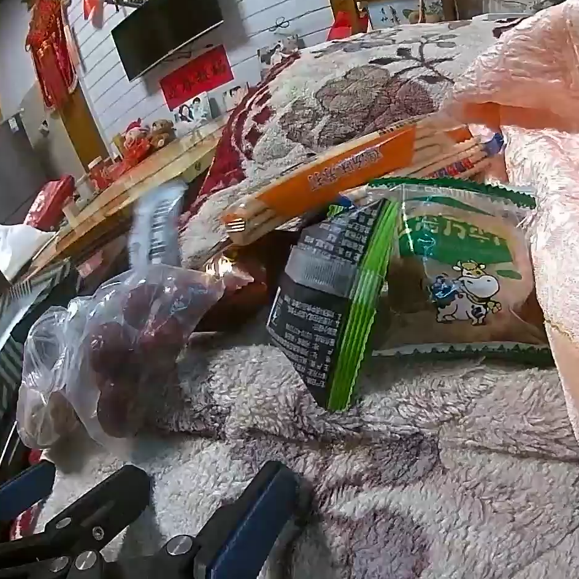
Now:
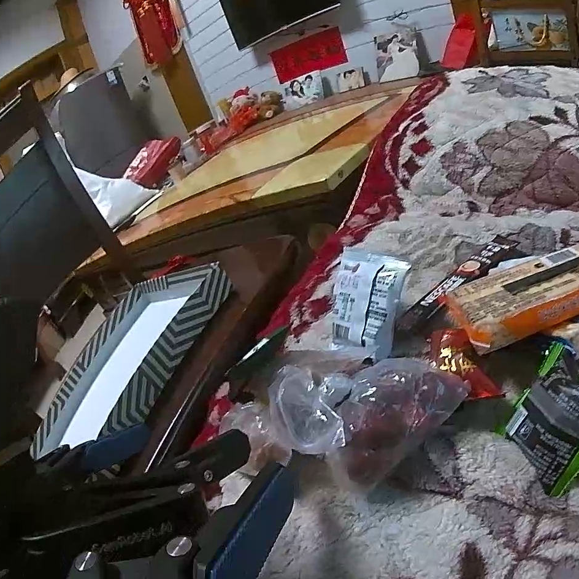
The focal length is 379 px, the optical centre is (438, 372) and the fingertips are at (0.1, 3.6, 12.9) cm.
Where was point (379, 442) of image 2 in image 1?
[119, 373]
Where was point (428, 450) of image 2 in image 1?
[180, 378]
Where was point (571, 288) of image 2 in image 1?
[354, 145]
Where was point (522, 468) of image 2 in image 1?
[289, 376]
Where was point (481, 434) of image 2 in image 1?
[248, 347]
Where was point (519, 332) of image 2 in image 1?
[290, 210]
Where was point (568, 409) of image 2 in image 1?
[315, 252]
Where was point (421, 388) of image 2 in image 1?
[160, 293]
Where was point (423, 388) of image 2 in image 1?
[162, 293]
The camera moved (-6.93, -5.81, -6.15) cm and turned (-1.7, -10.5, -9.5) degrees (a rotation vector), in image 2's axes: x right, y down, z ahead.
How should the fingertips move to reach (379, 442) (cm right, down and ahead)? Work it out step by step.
Same point in image 1: (119, 373)
Lens distortion: too large to triangulate
Estimated depth ~ 18.4 cm
Right of the camera = (x - centre x) * depth / focal length = (379 - 438) * 18.4 / 379 = -2.9 cm
Down from the camera = (y - centre y) * depth / focal length = (442 - 372) * 18.4 / 379 = 3.4 cm
Offset = (right, down, depth) - fingertips = (-2.9, 3.4, 18.4) - (0.1, 3.6, 12.9) = (-3.0, -0.2, 5.5) cm
Between the fingers? no
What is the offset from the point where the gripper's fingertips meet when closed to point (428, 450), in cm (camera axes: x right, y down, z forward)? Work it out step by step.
Same point in image 1: (180, 378)
Lens distortion: too large to triangulate
Estimated depth ~ 19.9 cm
Right of the camera = (x - centre x) * depth / focal length = (428 - 438) * 19.9 / 379 = -0.5 cm
Down from the camera = (y - centre y) * depth / focal length = (450 - 372) * 19.9 / 379 = 4.1 cm
Offset = (right, down, depth) - fingertips = (-0.5, 4.1, 19.9) - (0.1, 3.6, 12.9) = (-0.6, 0.5, 7.0) cm
Between the fingers? no
